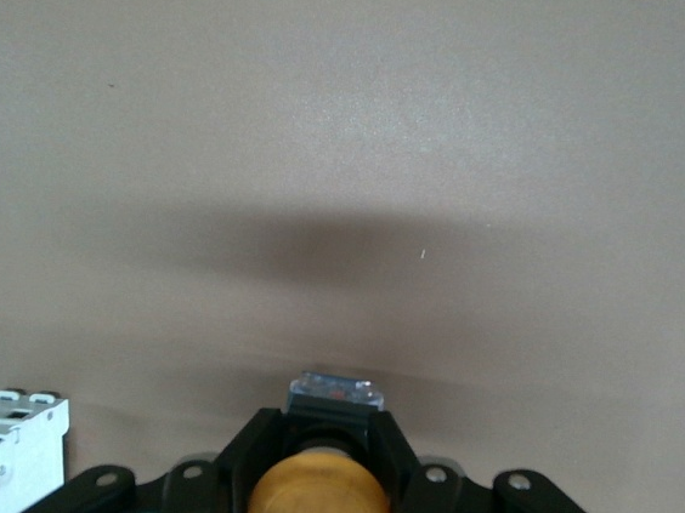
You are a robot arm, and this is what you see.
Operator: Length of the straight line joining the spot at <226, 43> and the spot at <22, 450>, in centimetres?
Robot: 19.3
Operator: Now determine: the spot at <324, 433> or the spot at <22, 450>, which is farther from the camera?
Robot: spot at <22, 450>
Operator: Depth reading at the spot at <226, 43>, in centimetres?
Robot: 20.0
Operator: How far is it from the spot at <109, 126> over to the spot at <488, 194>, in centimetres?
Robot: 16.7
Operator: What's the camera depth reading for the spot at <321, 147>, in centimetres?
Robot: 20.4
